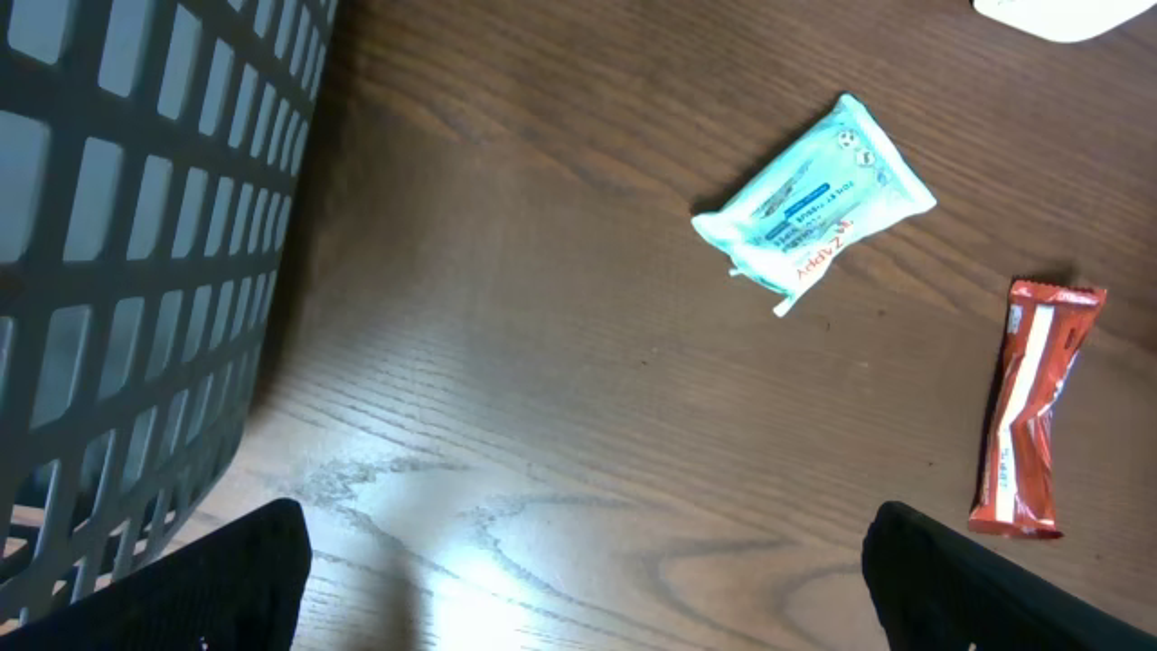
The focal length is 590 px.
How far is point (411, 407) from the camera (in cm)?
34.5
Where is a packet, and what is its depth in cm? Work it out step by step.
Pixel: (837, 188)
Endpoints: (738, 274), (894, 145)
Size in the image = √((894 − 738)² + (274 − 145)²) = 202 px
True size ≈ 12.6 cm
Distance = focal length × true size ÷ size in the image = 590 × 12.6 ÷ 202 = 36.8 cm
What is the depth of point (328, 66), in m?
0.316
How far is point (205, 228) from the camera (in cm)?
19.3
